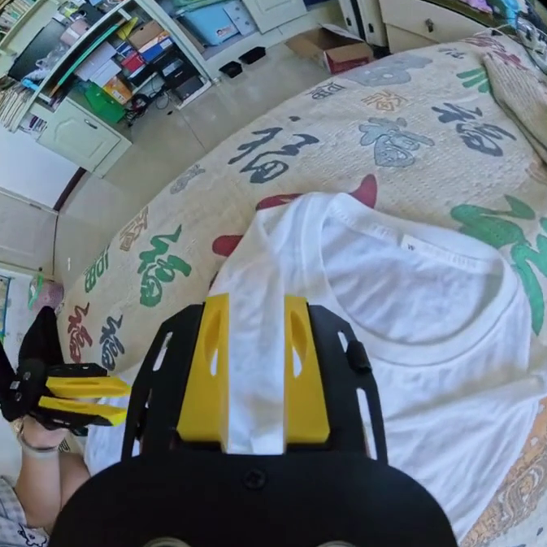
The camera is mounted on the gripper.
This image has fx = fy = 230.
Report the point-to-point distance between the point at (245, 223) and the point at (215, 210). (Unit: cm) 5.8 cm
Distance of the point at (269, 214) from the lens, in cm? 26.3 cm
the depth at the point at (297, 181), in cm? 26.9 cm
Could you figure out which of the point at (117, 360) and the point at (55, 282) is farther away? the point at (55, 282)
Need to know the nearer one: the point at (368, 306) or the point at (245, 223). the point at (368, 306)
